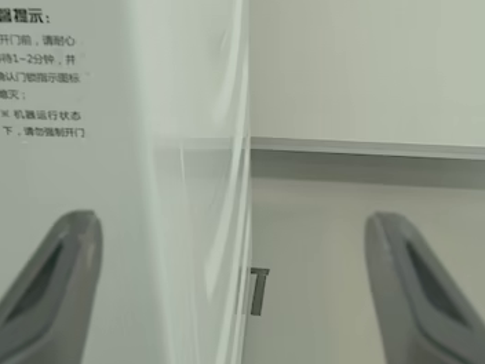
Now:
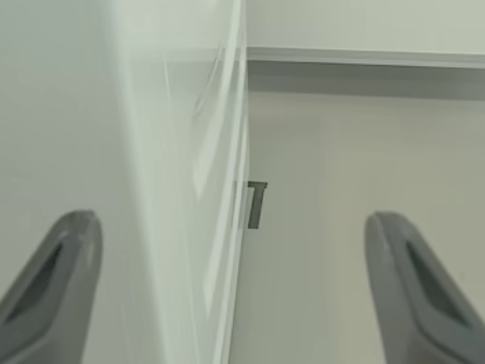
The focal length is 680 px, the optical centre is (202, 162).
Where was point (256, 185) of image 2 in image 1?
[259, 271]
